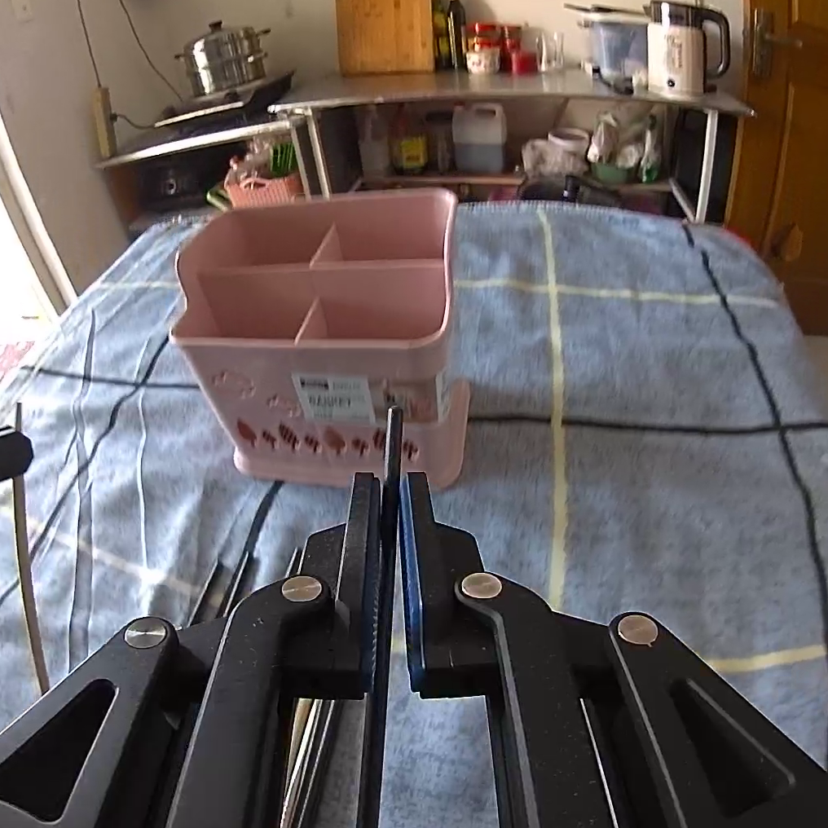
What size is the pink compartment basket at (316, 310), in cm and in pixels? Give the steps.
Physical span ≈ 17.0 cm
Edges: (309, 201), (328, 484)
Apparent span = sqrt((328 - 309)^2 + (484 - 201)^2) = 284 px
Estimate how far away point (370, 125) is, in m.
1.429
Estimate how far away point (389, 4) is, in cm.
123.6
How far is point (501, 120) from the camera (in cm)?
133.7
